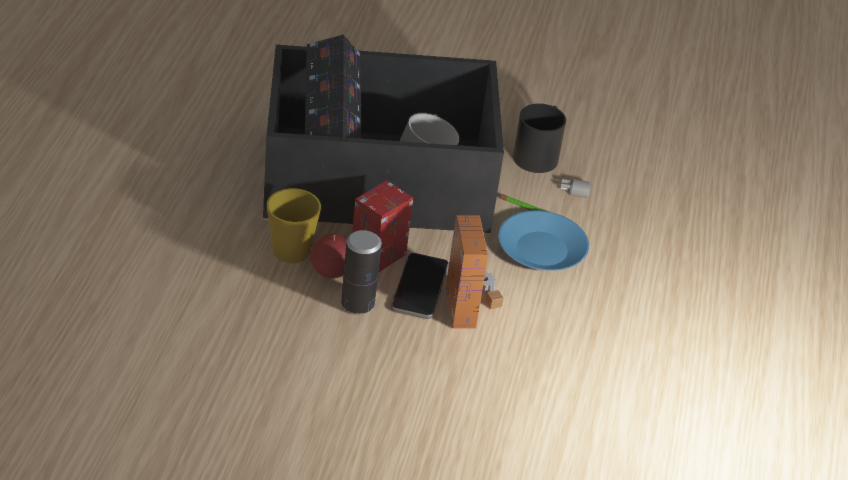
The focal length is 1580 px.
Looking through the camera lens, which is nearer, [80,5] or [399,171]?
[399,171]

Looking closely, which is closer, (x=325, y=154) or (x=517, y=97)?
(x=325, y=154)

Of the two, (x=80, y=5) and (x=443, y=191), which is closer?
(x=443, y=191)

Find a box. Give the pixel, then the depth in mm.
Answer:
(385,220), 2469 mm

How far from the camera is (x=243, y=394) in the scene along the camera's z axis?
2309mm

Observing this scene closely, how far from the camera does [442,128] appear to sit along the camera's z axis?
267.1 centimetres

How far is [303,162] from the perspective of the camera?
8.323 feet

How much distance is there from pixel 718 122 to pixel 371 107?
0.665 metres

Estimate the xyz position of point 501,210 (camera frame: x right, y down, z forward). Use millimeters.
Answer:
(132, -50, 2688)

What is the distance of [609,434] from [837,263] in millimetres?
604

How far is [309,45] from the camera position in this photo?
2622 millimetres

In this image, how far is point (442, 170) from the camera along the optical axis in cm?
255.1

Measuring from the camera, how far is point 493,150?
8.306 feet

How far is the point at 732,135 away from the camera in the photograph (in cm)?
291.9

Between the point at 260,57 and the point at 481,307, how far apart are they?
75.7cm

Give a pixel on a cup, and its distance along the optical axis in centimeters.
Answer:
(292, 223), 246.3 centimeters

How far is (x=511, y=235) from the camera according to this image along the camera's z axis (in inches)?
103.29

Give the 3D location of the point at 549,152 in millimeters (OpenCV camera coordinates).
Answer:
(219, -152, 2750)

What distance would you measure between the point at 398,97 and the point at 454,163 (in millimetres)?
269
